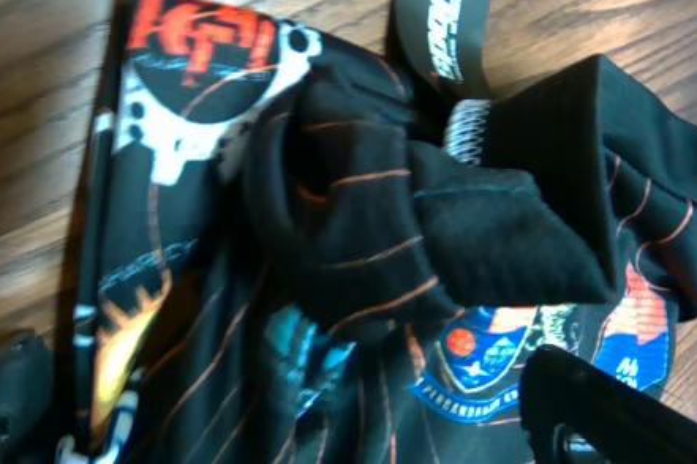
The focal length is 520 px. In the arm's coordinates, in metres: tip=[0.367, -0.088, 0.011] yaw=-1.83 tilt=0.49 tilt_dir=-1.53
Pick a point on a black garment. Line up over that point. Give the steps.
Black garment: pixel (342, 264)
Spot straight below the gripper: (284, 362)
Gap right in the picture ≈ 0.006 m
Gap up in the picture ≈ 0.022 m
Picture right, in the arm's axes = (cos(yaw), sin(yaw)) = (cos(-1.83), sin(-1.83)) = (-0.256, -0.967)
Picture up, in the arm's axes = (-sin(yaw), cos(yaw)) = (0.967, -0.256)
Move = gap right * picture right + gap up * picture up = 0.006 * (-0.256, -0.967) + 0.022 * (0.967, -0.256) = (0.020, -0.011) m
Target = tip + move = (0.367, -0.088) + (0.020, -0.011) = (0.387, -0.099) m
Length of the move = sqrt(0.020^2 + (-0.011)^2) = 0.023 m
Lined up already (within 0.02 m)? 0.023 >= 0.02, so no
